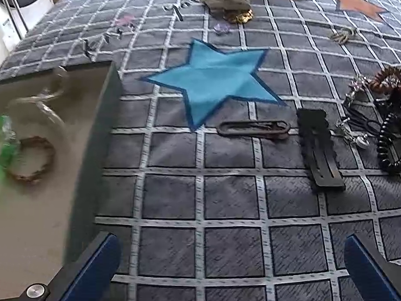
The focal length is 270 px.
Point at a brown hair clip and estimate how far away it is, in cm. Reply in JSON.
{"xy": [254, 128], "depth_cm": 21.9}
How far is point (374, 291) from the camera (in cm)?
7.6
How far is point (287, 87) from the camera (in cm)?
24.9
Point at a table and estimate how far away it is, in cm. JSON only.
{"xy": [228, 250], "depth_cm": 16.5}
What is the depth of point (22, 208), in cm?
16.3
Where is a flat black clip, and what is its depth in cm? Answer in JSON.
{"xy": [320, 154], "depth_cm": 20.5}
